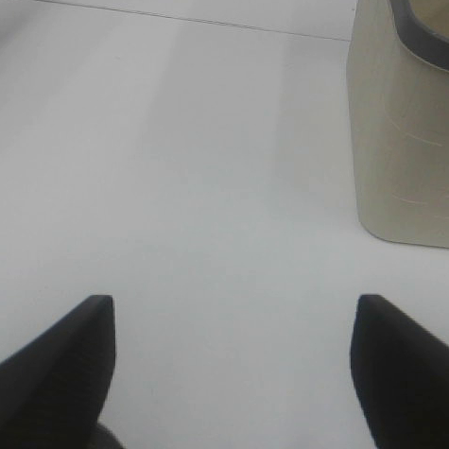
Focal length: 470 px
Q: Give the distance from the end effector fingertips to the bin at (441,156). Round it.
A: roughly 11 inches
